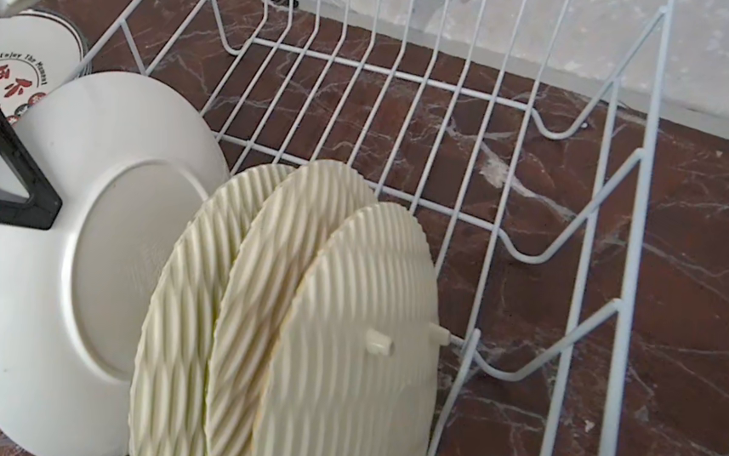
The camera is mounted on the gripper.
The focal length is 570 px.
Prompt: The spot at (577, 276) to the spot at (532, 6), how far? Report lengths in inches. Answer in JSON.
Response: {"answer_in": 8.9}

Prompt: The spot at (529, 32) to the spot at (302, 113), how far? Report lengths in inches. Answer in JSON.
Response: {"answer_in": 8.1}

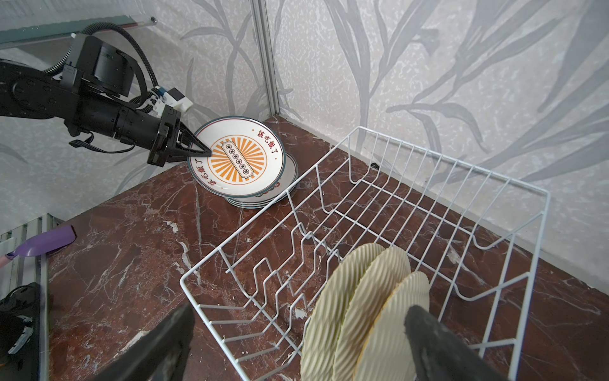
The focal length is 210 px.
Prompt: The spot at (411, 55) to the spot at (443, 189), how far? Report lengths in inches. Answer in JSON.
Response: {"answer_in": 11.0}

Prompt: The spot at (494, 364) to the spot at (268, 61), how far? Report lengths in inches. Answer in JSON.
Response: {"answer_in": 33.6}

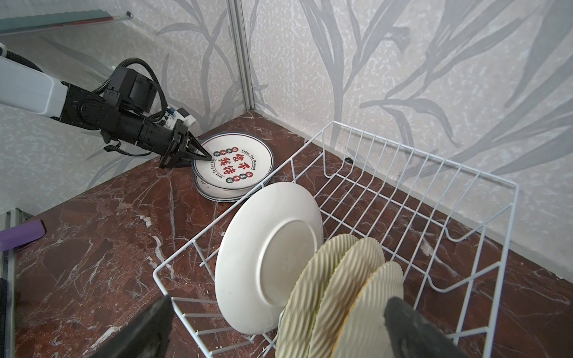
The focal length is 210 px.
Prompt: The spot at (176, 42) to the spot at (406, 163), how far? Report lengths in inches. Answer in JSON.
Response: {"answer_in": 27.1}

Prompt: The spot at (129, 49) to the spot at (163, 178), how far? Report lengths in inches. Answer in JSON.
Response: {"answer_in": 12.7}

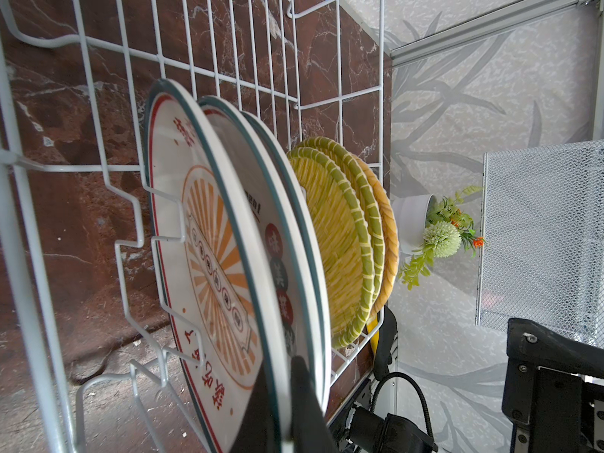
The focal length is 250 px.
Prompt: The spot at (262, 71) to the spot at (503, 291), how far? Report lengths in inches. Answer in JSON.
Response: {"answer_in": 26.7}

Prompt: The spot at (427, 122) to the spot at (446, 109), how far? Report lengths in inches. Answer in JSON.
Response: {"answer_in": 1.8}

